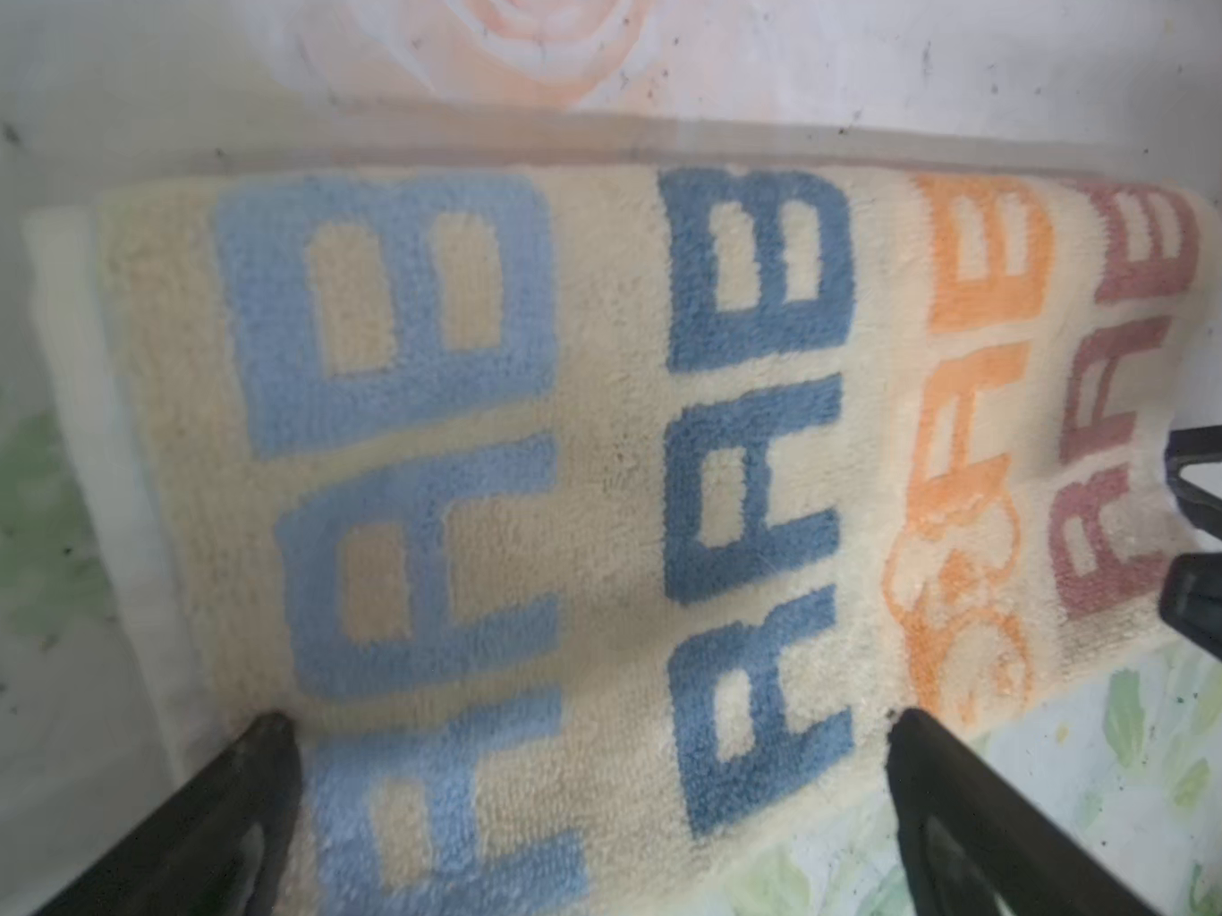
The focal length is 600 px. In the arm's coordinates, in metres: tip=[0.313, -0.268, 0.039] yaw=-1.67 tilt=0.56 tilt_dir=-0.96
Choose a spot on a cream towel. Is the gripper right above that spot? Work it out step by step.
Cream towel: pixel (603, 477)
Where the gripper would land: (568, 720)
Gap right in the picture ≈ 0.006 m
Gap up in the picture ≈ 0.040 m
Picture right, in the arm's axes = (cos(yaw), sin(yaw)) = (cos(-1.67), sin(-1.67)) = (-0.099, -0.995)
Picture up, in the arm's axes = (-sin(yaw), cos(yaw)) = (0.995, -0.099)
Move = gap right × picture right + gap up × picture up = 0.006 × (-0.099, -0.995) + 0.040 × (0.995, -0.099) = (0.039, -0.010) m
Goal = tip + move = (0.313, -0.268) + (0.039, -0.010) = (0.352, -0.278) m
Length of the move = √(0.039² + (-0.010)²) = 0.040 m
Lined up (within 0.02 m)? 0.040 ≥ 0.02, so no
